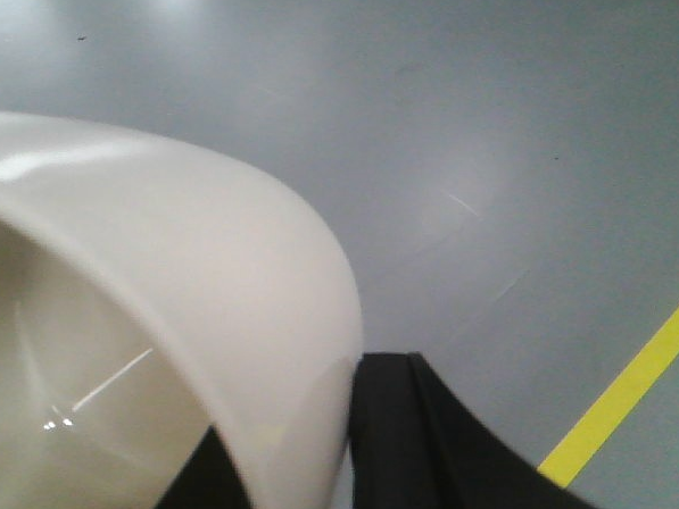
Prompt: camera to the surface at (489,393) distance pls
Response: 1.138 meters

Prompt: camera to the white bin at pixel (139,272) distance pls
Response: 0.083 meters

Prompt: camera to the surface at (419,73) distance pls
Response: 1.747 meters

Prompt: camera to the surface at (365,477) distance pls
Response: 0.085 meters

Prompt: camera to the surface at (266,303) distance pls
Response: 0.098 meters

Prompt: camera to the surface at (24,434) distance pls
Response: 0.160 meters

